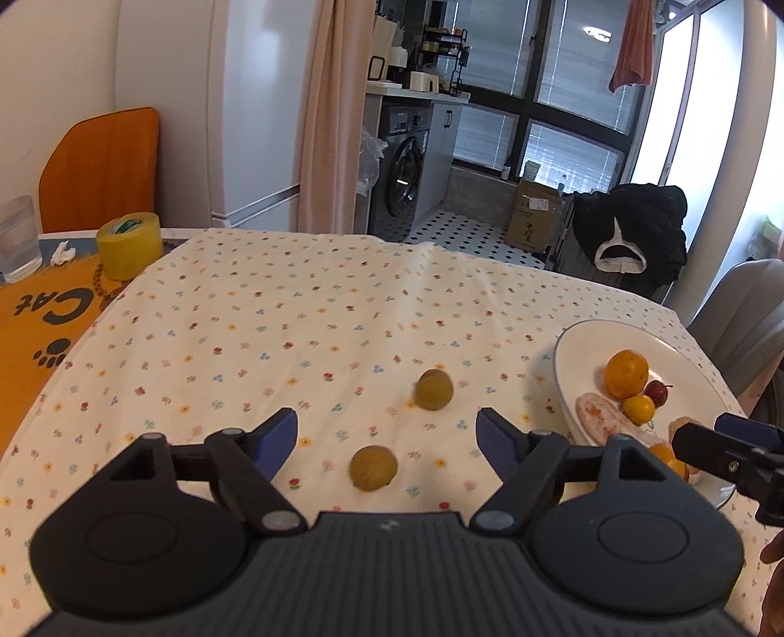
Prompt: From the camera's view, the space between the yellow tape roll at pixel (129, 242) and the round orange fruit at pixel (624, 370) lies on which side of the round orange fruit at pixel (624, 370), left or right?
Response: left

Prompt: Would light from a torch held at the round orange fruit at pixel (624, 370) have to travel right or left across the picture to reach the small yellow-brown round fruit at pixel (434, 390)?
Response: left

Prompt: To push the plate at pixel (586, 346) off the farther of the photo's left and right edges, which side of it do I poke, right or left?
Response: right

